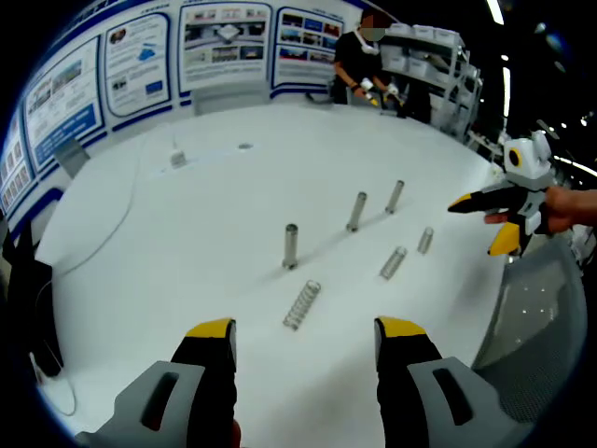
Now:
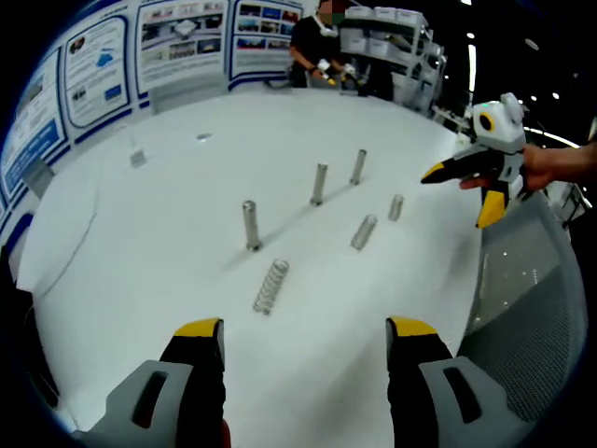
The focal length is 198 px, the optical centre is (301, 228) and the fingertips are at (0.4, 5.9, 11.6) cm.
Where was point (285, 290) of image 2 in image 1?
[314, 310]
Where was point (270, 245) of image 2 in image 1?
[306, 265]
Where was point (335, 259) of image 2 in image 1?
[363, 285]
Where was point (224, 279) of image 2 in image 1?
[258, 292]
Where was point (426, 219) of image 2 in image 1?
[452, 254]
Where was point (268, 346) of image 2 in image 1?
[291, 358]
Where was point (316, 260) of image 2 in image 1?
[346, 285]
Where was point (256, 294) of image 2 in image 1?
[288, 311]
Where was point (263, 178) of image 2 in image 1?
[303, 198]
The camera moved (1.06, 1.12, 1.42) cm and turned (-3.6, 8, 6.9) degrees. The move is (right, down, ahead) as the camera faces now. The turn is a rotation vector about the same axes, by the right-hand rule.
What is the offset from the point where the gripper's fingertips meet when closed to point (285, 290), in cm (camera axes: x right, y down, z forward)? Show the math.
Same point in image 1: (314, 310)
Lens distortion: too large to triangulate
Depth ~ 17.4 cm
Right of the camera ~ -1.5 cm
Down from the camera ~ 5.7 cm
From the fingertips = (right, down, depth) - fingertips = (-1.5, 5.7, 17.4) - (0.4, 5.9, 11.6) = (-1.9, -0.2, 5.8) cm
Is that point where the fingertips would close? no
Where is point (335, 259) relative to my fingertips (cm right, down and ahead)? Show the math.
Same point in image 1: (363, 285)
Lens distortion: small
Without the rotation = (363, 285) rotated by (3.6, -8, -6.9) degrees = (338, 264)
Disparity in y = 264 - 259 = 5 px, too small to triangulate
Depth ~ 20.4 cm
Right of the camera = (x - centre x) * depth / focal length = (335 - 301) * 20.4 / 198 = 3.5 cm
Down from the camera = (y - centre y) * depth / focal length = (259 - 228) * 20.4 / 198 = 3.2 cm
From the fingertips = (right, down, depth) - fingertips = (3.5, 3.2, 20.4) - (0.4, 5.9, 11.6) = (3.1, -2.7, 8.8) cm
Is that point where the fingertips would close? no
